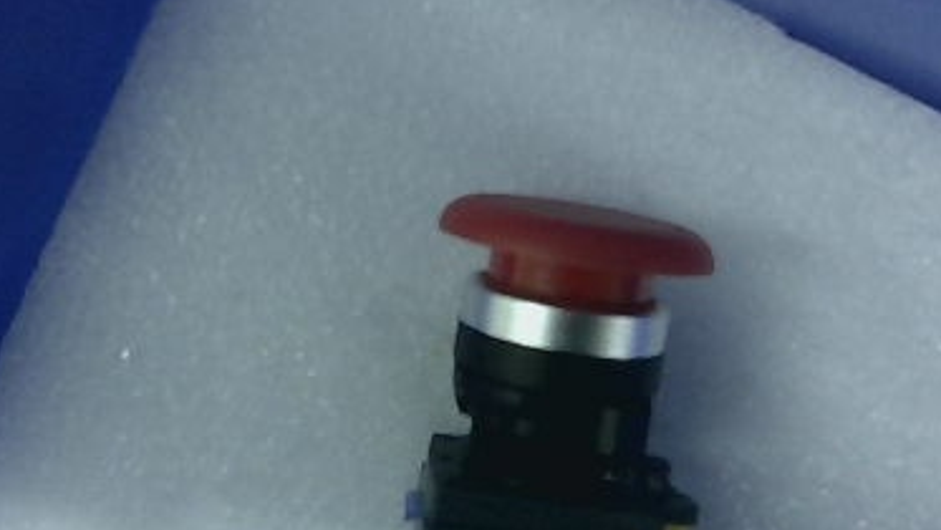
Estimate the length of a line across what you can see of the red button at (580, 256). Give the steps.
Real span ≈ 3.1 cm
Opposite edges: (457, 236), (689, 274)
Apparent span = √((689 − 457)² + (274 − 236)²) = 235 px
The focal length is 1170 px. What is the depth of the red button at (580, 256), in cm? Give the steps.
Depth = focal length × real span ÷ apparent span = 1170 × 3.1 ÷ 235 = 15.4 cm
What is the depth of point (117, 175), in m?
0.183
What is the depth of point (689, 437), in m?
0.186
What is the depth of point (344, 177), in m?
0.182
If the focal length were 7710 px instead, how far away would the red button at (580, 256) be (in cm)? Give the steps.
Depth = focal length × real span ÷ apparent span = 7710 × 3.1 ÷ 235 = 101.7 cm
